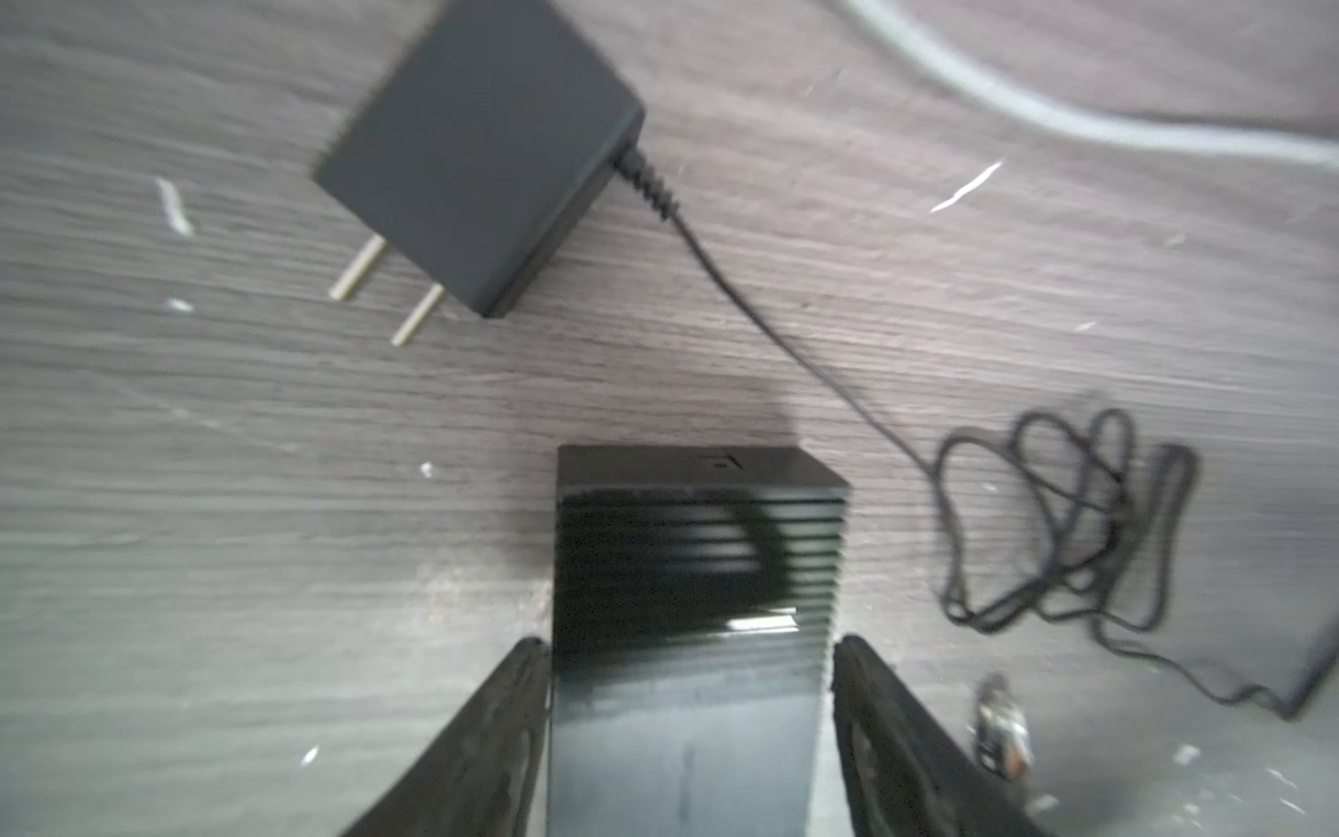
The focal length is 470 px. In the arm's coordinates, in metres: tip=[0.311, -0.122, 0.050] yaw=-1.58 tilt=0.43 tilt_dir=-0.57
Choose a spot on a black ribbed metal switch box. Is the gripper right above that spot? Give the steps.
Black ribbed metal switch box: pixel (699, 536)
Where the gripper would land: (672, 643)
Offset right in the picture: about 0.006 m
Offset up in the picture: about 0.023 m
Picture right, in the arm's axes = (cos(yaw), sin(yaw)) = (cos(-1.58), sin(-1.58)) = (-0.009, -1.000)
Picture up, in the arm's axes = (-sin(yaw), cos(yaw)) = (1.000, -0.009)
Move = offset right * picture right + offset up * picture up = 0.006 * (-0.009, -1.000) + 0.023 * (1.000, -0.009) = (0.023, -0.006) m
Goal = tip + move = (0.311, -0.122) + (0.023, -0.006) = (0.334, -0.128) m
Distance to move = sqrt(0.023^2 + (-0.006)^2) = 0.024 m
Lined up (within 0.02 m)? 0.024 >= 0.02, so no
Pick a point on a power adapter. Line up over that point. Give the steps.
Power adapter: pixel (471, 161)
Where the gripper would land: (672, 643)
Offset right in the picture: about -0.036 m
Offset up in the picture: about 0.092 m
Picture right, in the arm's axes = (cos(yaw), sin(yaw)) = (cos(-1.58), sin(-1.58)) = (-0.009, -1.000)
Picture up, in the arm's axes = (-sin(yaw), cos(yaw)) = (1.000, -0.009)
Move = offset right * picture right + offset up * picture up = -0.036 * (-0.009, -1.000) + 0.092 * (1.000, -0.009) = (0.092, 0.035) m
Goal = tip + move = (0.311, -0.122) + (0.092, 0.035) = (0.403, -0.087) m
Distance to move = sqrt(0.092^2 + 0.035^2) = 0.098 m
Already lined up (within 0.02 m)? 0.098 >= 0.02, so no
